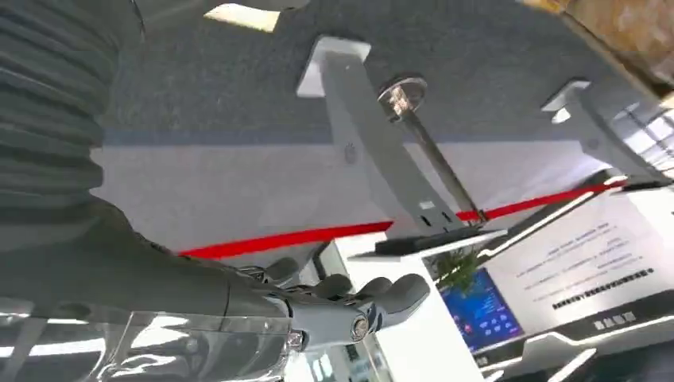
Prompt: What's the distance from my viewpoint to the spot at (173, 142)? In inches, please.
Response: Estimated at 65.5 inches.

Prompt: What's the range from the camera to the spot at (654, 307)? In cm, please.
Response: 513.8 centimetres.

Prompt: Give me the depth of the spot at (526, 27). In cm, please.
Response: I'd estimate 196.3 centimetres.

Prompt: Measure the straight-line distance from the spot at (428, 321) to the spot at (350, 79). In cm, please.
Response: Best guess: 248.7 centimetres.

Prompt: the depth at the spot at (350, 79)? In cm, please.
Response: 152.3 centimetres.

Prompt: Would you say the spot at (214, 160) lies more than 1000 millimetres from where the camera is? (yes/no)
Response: yes

